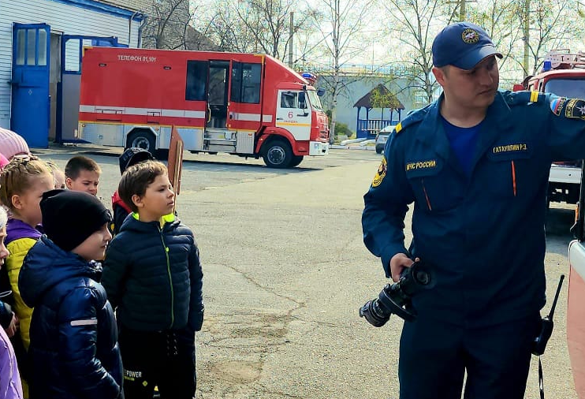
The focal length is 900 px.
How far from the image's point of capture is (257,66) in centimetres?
2561

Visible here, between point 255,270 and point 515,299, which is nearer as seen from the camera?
point 515,299

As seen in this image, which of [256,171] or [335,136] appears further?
[335,136]

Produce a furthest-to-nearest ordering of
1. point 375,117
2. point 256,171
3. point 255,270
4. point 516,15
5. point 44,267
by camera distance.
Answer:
point 375,117 → point 516,15 → point 256,171 → point 255,270 → point 44,267

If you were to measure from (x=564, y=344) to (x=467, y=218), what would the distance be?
4128 millimetres

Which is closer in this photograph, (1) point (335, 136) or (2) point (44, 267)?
(2) point (44, 267)

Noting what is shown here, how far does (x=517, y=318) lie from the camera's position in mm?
3185

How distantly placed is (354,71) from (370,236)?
58.4 m

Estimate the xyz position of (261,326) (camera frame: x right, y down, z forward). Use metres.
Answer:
(-0.25, 0.99, 7.08)

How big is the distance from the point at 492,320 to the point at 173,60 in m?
23.5

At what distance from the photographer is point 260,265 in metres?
9.74

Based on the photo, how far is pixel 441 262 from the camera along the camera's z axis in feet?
10.5

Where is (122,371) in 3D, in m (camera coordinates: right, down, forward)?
(-0.67, 0.68, 3.54)

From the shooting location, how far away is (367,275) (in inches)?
367

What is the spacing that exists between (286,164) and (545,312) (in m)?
18.3

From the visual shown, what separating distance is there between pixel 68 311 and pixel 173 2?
1782 inches

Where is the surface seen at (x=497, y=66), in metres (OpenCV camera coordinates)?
(0.73, -0.47, 3.25)

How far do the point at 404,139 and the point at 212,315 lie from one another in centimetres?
428

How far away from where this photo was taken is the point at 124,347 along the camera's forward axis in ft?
13.2

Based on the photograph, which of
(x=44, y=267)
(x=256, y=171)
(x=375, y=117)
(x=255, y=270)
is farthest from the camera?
(x=375, y=117)

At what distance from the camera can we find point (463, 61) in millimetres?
3144

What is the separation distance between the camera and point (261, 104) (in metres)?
25.6

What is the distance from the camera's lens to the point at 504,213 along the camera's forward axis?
3184 mm
